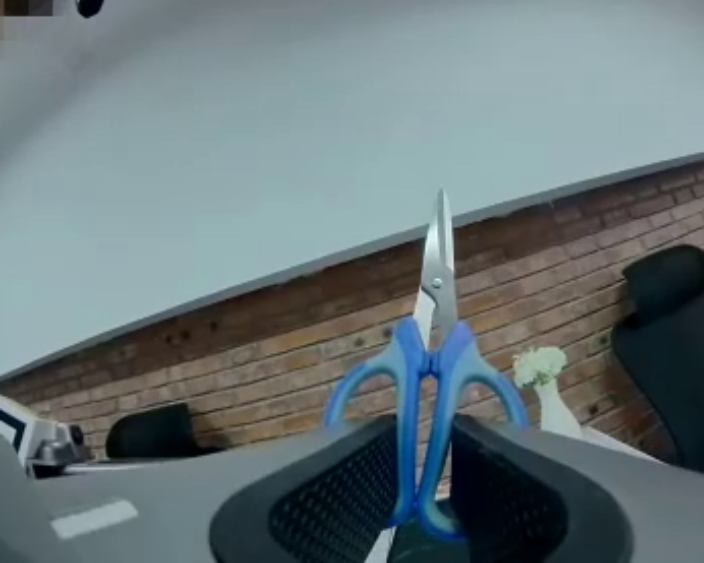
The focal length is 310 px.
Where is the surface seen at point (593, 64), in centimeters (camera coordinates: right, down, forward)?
(83.0, -80.4, 74.0)

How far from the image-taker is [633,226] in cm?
73.4

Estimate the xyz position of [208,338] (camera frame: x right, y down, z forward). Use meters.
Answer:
(-0.463, 0.181, 0.979)

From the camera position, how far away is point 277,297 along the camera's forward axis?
95.0 centimetres

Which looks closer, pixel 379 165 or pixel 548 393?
pixel 548 393

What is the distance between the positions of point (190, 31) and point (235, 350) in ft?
4.752

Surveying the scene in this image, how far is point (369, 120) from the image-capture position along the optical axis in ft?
2.796

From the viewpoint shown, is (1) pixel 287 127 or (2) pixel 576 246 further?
(1) pixel 287 127

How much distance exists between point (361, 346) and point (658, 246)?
3.390 feet

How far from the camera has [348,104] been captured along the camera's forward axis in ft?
2.889

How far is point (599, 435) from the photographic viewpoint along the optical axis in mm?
581

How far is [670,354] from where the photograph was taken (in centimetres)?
54.1

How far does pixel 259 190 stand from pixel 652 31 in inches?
70.77

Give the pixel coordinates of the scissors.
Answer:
(428, 362)

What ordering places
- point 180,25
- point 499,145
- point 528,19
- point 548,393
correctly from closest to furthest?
point 548,393 < point 499,145 < point 528,19 < point 180,25

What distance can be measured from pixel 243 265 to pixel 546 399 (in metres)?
0.853

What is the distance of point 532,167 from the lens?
2.353 feet

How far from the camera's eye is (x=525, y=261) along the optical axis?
80.3 cm
